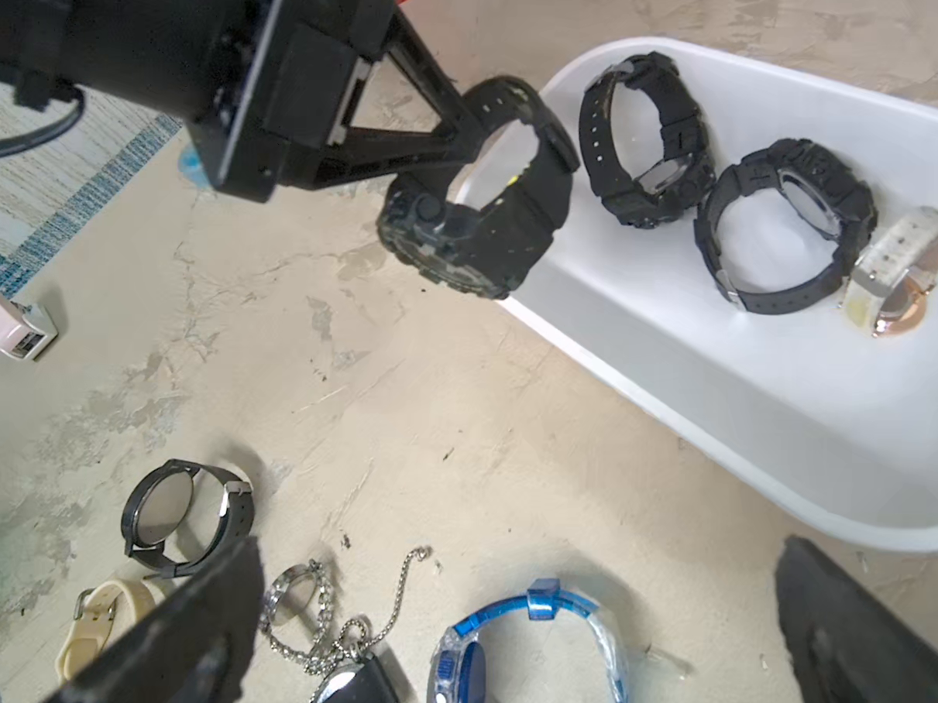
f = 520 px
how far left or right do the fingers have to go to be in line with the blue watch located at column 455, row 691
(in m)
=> Left by 0.026 m
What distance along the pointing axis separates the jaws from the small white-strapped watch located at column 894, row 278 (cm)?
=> 12.3 cm
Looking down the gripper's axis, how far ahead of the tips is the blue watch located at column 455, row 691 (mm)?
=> 50 mm
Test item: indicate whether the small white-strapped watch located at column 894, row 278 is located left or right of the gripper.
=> Right
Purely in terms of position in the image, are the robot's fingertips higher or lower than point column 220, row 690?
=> Higher
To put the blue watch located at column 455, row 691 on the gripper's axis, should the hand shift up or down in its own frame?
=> Down
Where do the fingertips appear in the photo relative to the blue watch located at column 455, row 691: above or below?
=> Above
